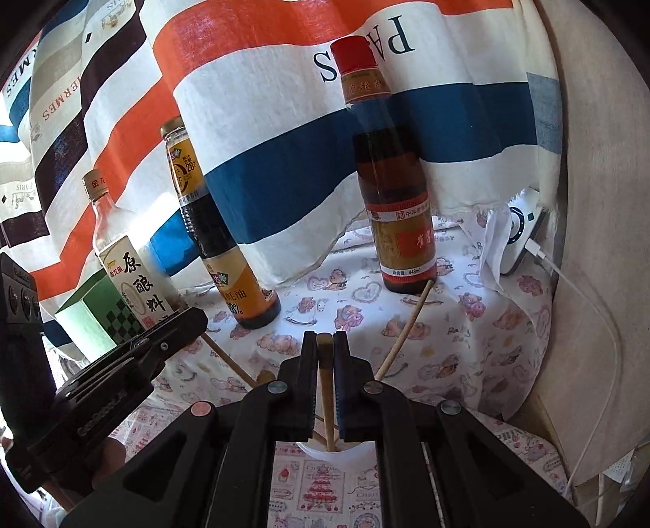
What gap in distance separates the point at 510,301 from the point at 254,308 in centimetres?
27.1

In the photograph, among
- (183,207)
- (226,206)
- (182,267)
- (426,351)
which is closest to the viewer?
(226,206)

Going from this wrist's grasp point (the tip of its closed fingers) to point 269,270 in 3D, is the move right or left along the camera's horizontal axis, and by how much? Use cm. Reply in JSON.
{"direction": "left", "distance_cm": 4.6}

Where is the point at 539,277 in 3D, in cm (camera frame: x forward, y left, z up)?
(19.5, -23.2, -0.4)

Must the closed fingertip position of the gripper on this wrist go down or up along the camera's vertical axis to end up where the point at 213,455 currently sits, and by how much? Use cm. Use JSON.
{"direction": "down", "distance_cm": 1.7}

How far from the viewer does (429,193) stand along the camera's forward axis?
0.665ft

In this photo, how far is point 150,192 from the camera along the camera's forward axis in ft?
0.746

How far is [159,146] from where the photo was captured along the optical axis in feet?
0.659

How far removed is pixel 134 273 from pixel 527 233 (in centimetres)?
42.5

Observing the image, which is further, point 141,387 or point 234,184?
point 234,184

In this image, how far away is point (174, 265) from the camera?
290 millimetres

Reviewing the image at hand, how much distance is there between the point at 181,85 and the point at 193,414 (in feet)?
0.644

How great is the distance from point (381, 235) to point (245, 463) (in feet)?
0.699

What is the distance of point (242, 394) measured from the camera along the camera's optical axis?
292 millimetres

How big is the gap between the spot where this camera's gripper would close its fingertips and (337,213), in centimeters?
12.9

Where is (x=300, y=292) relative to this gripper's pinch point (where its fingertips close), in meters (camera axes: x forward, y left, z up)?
(0.181, 0.032, 0.014)

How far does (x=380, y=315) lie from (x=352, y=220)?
0.320 feet

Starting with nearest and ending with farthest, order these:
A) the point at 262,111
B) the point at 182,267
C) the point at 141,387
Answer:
the point at 141,387
the point at 262,111
the point at 182,267

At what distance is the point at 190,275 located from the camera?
30.6 centimetres

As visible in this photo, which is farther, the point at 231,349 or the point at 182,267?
the point at 182,267

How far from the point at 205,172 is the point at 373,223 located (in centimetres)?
15.4

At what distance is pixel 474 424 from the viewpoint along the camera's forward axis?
55mm

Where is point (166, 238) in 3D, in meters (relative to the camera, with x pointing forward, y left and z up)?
(0.264, 0.198, 0.045)

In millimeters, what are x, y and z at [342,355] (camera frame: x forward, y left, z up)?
(100, -7, -34)

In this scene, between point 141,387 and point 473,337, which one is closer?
point 141,387

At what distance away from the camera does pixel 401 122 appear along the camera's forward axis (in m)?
0.174

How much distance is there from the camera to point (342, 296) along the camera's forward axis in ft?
0.907
